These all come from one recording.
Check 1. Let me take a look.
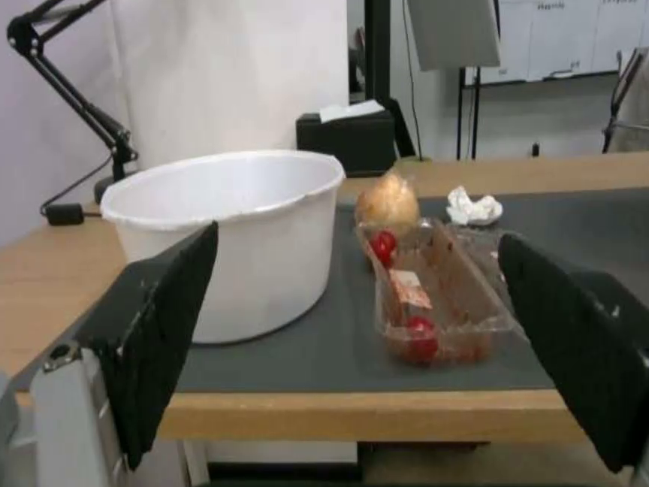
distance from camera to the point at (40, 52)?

around 68.5 cm

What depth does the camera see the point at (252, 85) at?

around 85.2 cm

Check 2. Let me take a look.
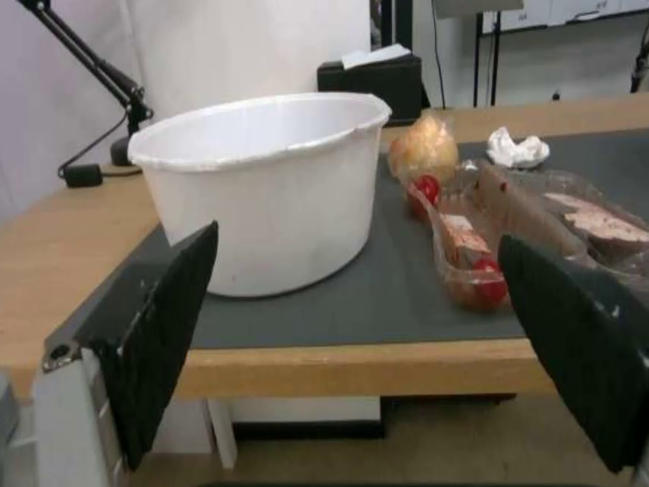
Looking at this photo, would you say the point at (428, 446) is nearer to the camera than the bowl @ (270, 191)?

nope

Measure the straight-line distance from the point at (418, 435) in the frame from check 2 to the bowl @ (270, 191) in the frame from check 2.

around 108.9 cm

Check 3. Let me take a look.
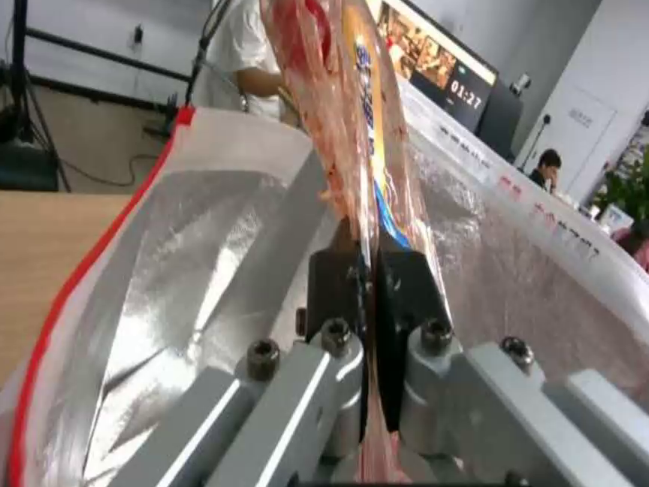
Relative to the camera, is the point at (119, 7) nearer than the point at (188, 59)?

yep

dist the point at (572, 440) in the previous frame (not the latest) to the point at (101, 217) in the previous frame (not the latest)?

around 131.7 cm

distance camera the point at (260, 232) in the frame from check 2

around 26.9 cm

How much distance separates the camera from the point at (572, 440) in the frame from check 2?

around 110.1 cm

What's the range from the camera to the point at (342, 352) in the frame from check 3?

around 9.2 cm

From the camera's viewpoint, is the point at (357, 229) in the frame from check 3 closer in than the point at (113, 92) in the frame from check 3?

yep

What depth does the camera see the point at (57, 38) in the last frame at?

around 219.4 cm

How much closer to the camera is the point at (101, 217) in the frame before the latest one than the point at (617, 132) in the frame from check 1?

142.4 cm

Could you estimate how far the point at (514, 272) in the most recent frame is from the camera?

around 29.0 cm

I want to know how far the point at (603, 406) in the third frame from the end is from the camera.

around 8.0 cm

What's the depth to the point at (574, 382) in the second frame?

around 8.8 cm

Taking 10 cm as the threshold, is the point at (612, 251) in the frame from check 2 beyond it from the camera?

yep

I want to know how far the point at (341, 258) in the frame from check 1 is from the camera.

around 44.9 cm

